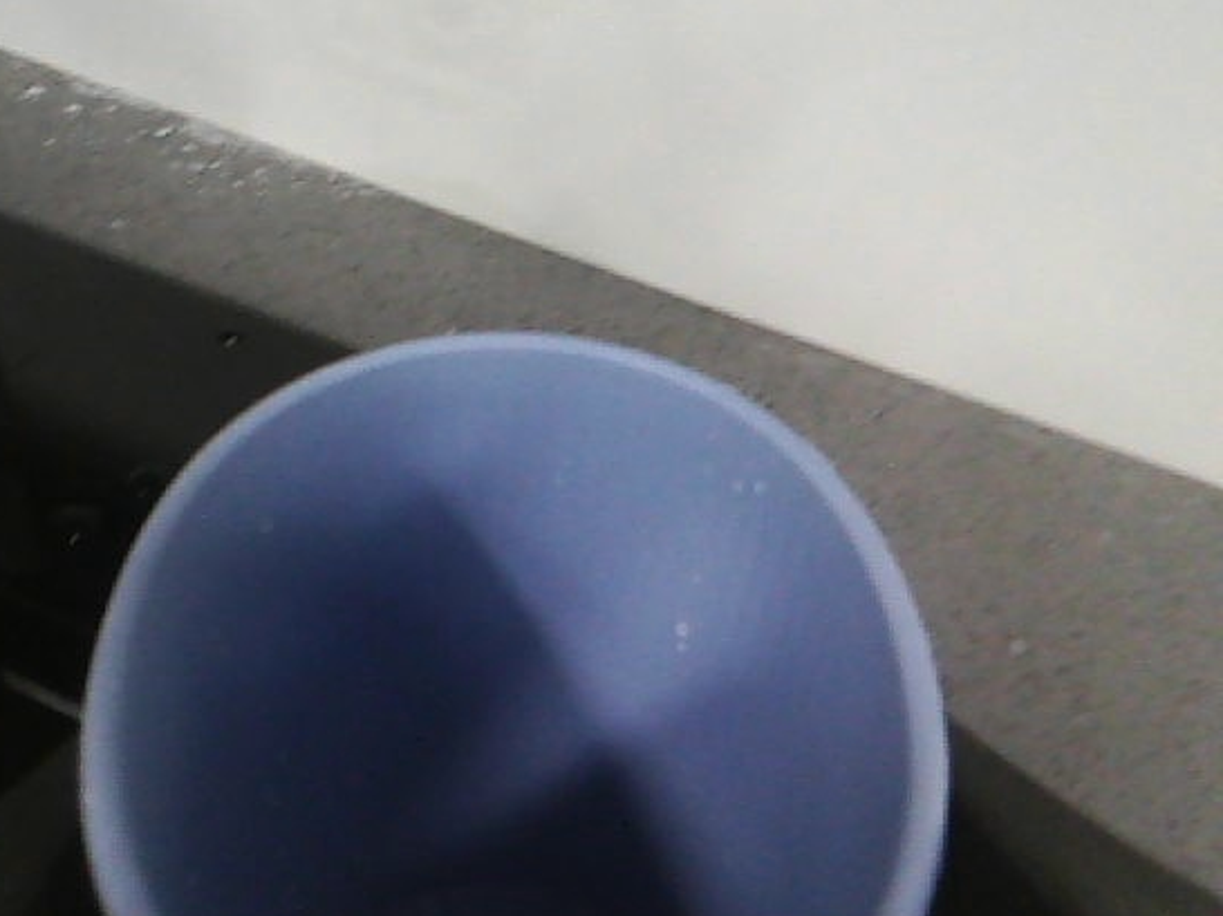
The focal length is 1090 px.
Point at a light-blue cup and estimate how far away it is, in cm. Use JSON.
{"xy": [514, 693], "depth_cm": 15.2}
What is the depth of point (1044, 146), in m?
0.330
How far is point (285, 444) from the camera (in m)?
0.121
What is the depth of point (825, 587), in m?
0.113
